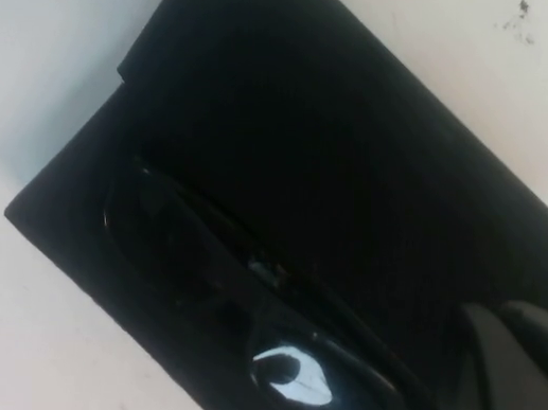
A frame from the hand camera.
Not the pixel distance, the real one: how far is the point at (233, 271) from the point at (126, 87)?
2.9 inches.
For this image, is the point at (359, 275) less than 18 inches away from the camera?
Yes.
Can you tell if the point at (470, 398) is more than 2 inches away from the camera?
Yes.
